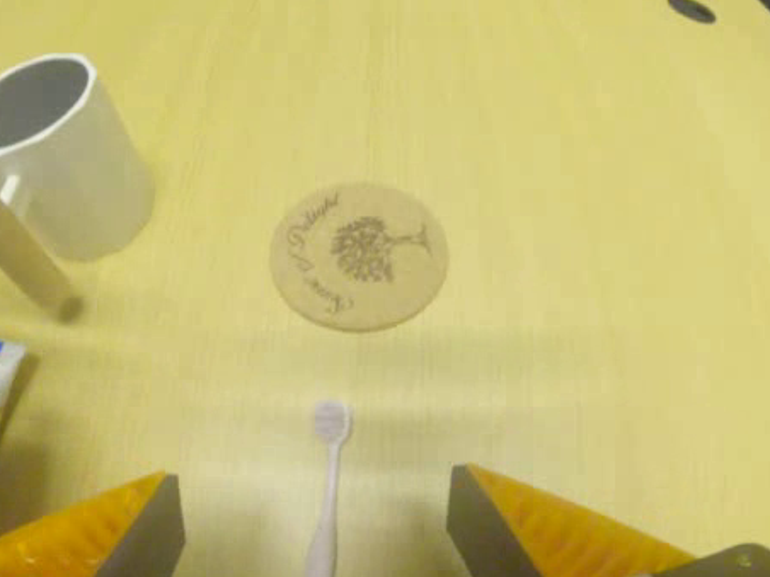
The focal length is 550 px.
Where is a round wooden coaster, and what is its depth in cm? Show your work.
Position in the image: (356, 244)
Edge pixels: (271, 257), (447, 257)
Span in the image = 447 − 271 = 176 px
Physical span ≈ 8.8 cm
Depth = focal length × physical span ÷ span in the image = 550 × 8.8 ÷ 176 = 27.5 cm
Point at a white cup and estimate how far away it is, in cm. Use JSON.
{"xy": [46, 142], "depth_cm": 20.9}
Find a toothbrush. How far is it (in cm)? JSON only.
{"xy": [334, 419], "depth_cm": 22.3}
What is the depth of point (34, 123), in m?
0.264
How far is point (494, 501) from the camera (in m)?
0.120
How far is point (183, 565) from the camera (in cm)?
18.7
